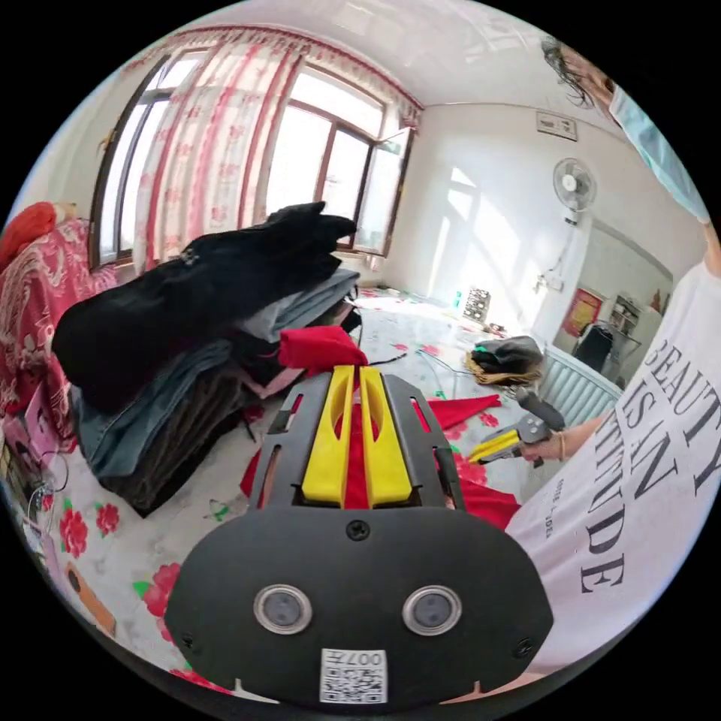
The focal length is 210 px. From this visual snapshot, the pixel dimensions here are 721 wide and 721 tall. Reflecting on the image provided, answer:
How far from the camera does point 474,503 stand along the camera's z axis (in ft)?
1.268
